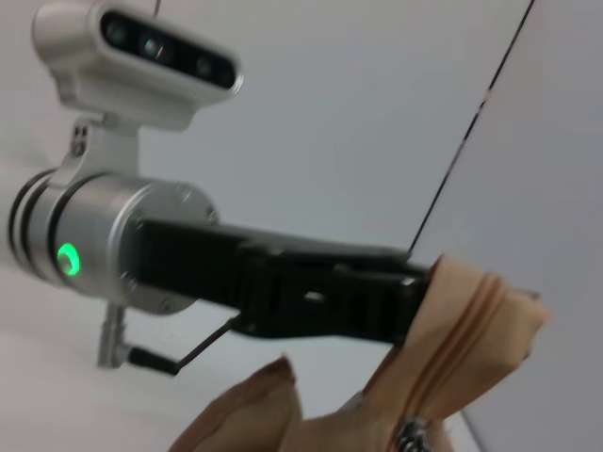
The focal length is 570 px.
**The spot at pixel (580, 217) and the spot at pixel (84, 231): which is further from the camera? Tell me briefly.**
Looks like the spot at pixel (580, 217).

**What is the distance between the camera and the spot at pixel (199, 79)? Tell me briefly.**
I'd say 27.7 cm.

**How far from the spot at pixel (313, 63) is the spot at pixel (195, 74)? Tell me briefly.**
Just about 41.5 cm.

